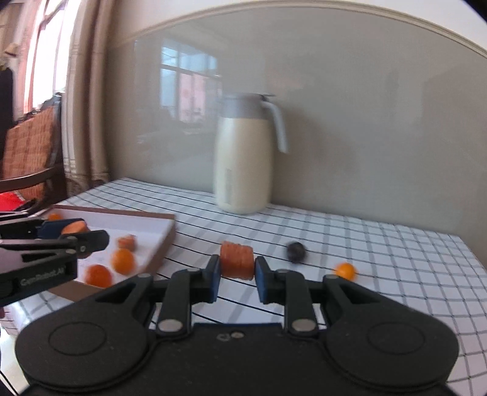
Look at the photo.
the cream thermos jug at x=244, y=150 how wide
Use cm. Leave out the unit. 13.0
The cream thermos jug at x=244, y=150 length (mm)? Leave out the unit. 266
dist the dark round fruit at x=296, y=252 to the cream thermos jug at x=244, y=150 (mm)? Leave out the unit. 241
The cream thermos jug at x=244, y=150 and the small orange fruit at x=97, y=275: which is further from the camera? cream thermos jug
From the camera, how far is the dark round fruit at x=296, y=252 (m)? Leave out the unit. 0.349
